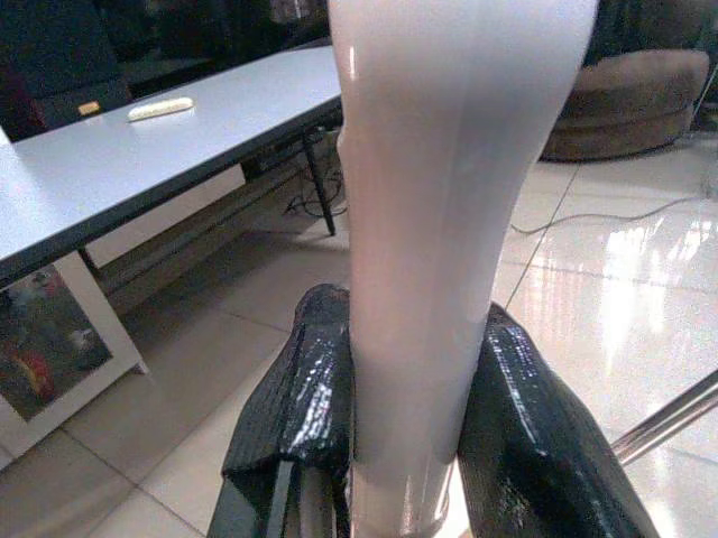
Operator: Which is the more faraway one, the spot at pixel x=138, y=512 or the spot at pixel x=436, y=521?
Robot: spot at pixel x=138, y=512
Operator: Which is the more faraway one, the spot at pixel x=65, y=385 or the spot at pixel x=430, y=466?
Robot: spot at pixel x=65, y=385
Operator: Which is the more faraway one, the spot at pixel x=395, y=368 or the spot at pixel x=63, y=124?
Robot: spot at pixel x=63, y=124
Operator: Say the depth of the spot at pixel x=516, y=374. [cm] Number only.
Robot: 6.8
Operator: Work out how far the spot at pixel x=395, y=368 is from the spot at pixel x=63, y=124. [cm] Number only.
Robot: 127.6
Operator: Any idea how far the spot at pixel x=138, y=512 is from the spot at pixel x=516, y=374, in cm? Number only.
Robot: 105.8
